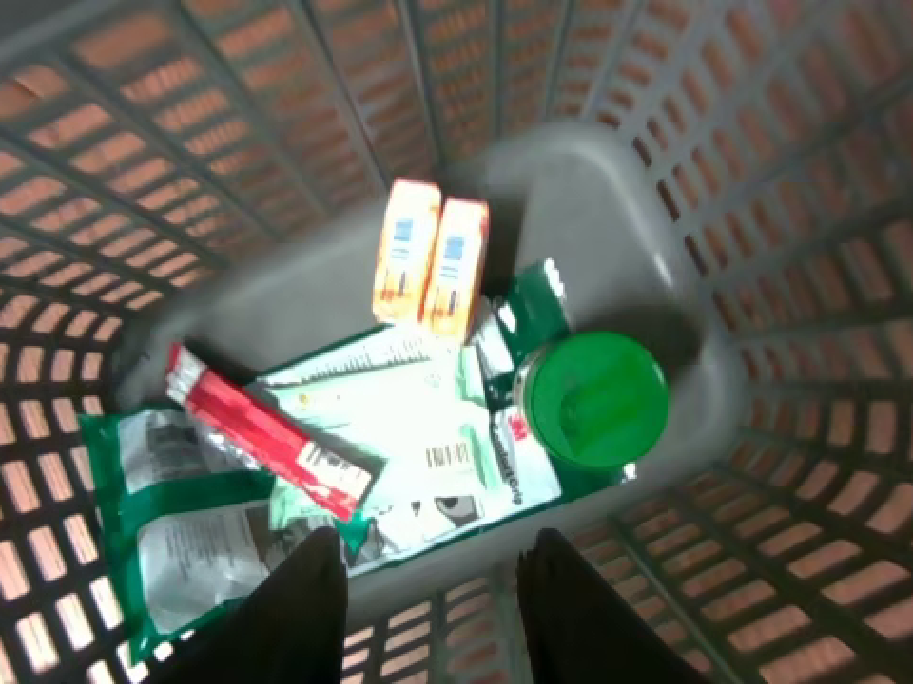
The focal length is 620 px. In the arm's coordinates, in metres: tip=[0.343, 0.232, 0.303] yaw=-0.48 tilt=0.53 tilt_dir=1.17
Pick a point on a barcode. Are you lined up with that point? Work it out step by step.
Barcode: pixel (451, 455)
Spot straight below the gripper: (444, 437)
Gap right in the image ≈ 0.004 m
Gap up in the image ≈ -0.009 m
Image right, in the arm's axes = (cos(yaw), sin(yaw)) = (cos(-0.48), sin(-0.48)) = (0.887, -0.462)
Image up, in the arm's axes = (-sin(yaw), cos(yaw)) = (0.462, 0.887)
Move = gap right × image right + gap up × image up = 0.004 × (0.887, -0.462) + (-0.009) × (0.462, 0.887) = (-0.001, -0.010) m
Target = tip + move = (0.343, 0.232) + (-0.001, -0.010) = (0.342, 0.222) m
Length of the move = √((-0.001)² + (-0.010)²) = 0.010 m
Lined up (within 0.02 m)? 0.010 < 0.02, so yes
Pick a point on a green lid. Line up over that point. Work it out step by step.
Green lid: pixel (596, 396)
Spot straight below the gripper: (444, 437)
Gap right in the image ≈ 0.072 m
Gap up in the image ≈ 0.025 m
Image right, in the arm's axes = (cos(yaw), sin(yaw)) = (cos(-0.48), sin(-0.48)) = (0.887, -0.462)
Image up, in the arm's axes = (-sin(yaw), cos(yaw)) = (0.462, 0.887)
Move = gap right × image right + gap up × image up = 0.072 × (0.887, -0.462) + 0.025 × (0.462, 0.887) = (0.075, -0.011) m
Target = tip + move = (0.343, 0.232) + (0.075, -0.011) = (0.418, 0.221) m
Length of the move = √(0.075² + (-0.011)²) = 0.076 m
Lined up before moving (within 0.02 m)? 0.076 ≥ 0.02, so no
